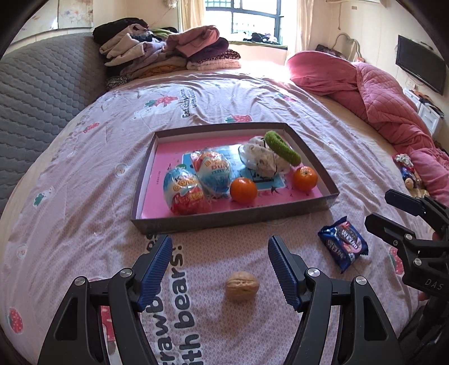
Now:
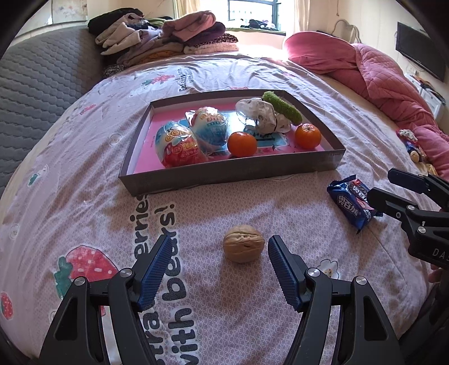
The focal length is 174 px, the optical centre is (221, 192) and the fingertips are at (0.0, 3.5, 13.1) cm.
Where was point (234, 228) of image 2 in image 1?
[235, 275]
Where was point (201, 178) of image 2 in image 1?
[206, 223]
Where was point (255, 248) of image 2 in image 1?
[251, 291]
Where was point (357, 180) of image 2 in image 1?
[347, 223]
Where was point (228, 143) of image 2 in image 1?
[231, 189]
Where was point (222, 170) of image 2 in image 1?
[225, 218]
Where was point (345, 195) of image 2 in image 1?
[333, 240]
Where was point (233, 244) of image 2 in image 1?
[234, 289]
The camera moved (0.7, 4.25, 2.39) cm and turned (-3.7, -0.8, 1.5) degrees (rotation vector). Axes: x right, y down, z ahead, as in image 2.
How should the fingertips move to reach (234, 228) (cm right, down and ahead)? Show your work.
Match in image 1: (235, 275)
Lens distortion: too large to triangulate
Depth by eye ≈ 14.0 cm
Right of the camera = (x − centre x) × depth / focal length = (234 − 221) × 14.0 / 174 = 1.0 cm
Down from the camera = (y − centre y) × depth / focal length = (228 − 192) × 14.0 / 174 = 2.9 cm
From the fingertips = (right, down, depth) − fingertips = (1.0, 2.9, 14.0) − (0.0, 3.5, 13.1) = (1.0, -0.6, 0.9) cm
Between the fingers? maybe
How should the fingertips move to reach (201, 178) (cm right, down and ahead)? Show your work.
Match in image 1: (206, 223)
Lens distortion: small
Without the rotation = (206, 223) rotated by (3.7, 0.8, -1.5) degrees = (209, 212)
Parallax in y = 212 − 178 = 34 px
Pixels from centre = 212 − 192 = 20 px
Depth = (focal length × move down − pixels from centre × move ahead) / parallax = (174 × 4.25 − 20 × 2.39) / 34 = (739.5 − 47.8) / 34 = 691.7 / 34 = 20.3 cm
Right of the camera = (x − centre x) × depth / focal length = (201 − 221) × 20.3 / 174 = -2.3 cm
Down from the camera = (y − centre y) × depth / focal length = (178 − 192) × 20.3 / 174 = -1.6 cm
From the fingertips = (right, down, depth) − fingertips = (-2.3, -1.6, 20.3) − (0.0, 3.5, 13.1) = (-2.3, -5.1, 7.2) cm
Between the fingers? no
